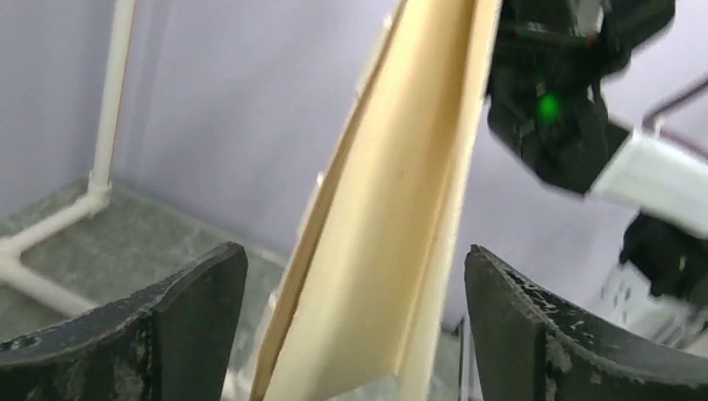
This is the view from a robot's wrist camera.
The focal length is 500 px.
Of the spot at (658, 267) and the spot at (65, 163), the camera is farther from the spot at (65, 163).
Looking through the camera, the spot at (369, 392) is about 694 mm away.
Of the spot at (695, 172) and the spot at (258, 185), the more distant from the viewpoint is the spot at (258, 185).
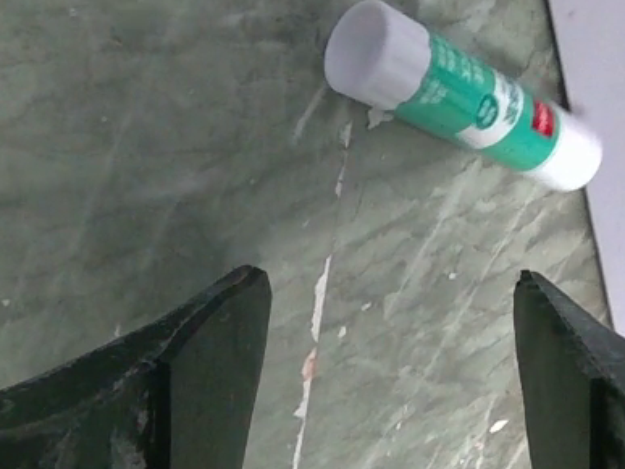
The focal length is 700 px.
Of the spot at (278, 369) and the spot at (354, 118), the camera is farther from the spot at (278, 369).
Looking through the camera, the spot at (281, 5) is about 136 mm away.
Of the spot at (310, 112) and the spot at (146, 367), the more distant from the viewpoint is the spot at (310, 112).
